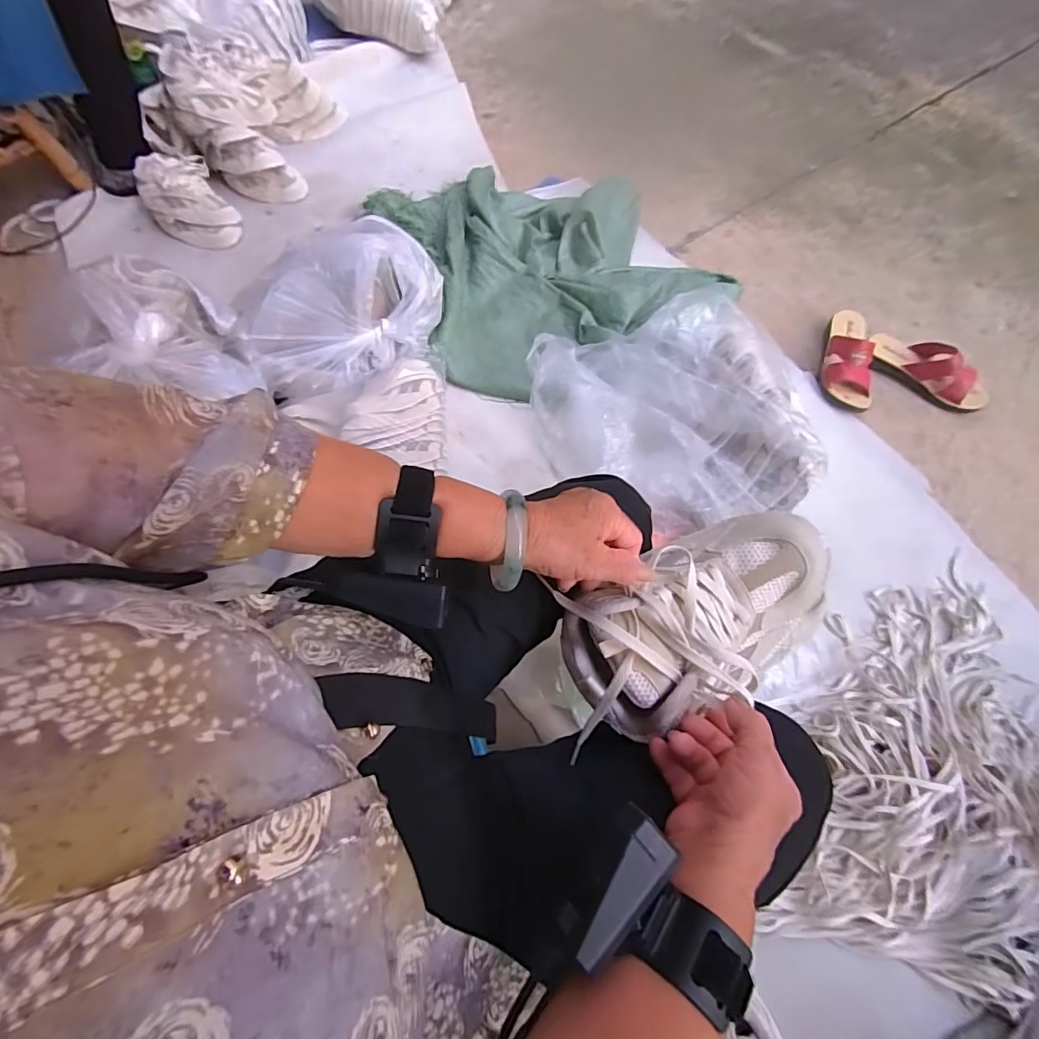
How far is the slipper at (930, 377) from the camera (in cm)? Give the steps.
Opposite edges: (876, 333), (983, 408)
Physical size across the line of sight ≈ 25.0 cm
Size in pixels = √((983 − 876)² + (408 − 333)²) = 131 px
Focal length ≈ 510 px
Depth = focal length × physical size ÷ size in pixels = 510 × 25.0 ÷ 131 = 97.3 cm
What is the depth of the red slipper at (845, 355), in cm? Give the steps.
Opposite edges: (851, 310), (845, 408)
Physical size across the line of sight ≈ 19.0 cm
Size in pixels = √((851 − 845)² + (408 − 310)²) = 98 px
Depth = focal length × physical size ÷ size in pixels = 510 × 19.0 ÷ 98 = 98.9 cm
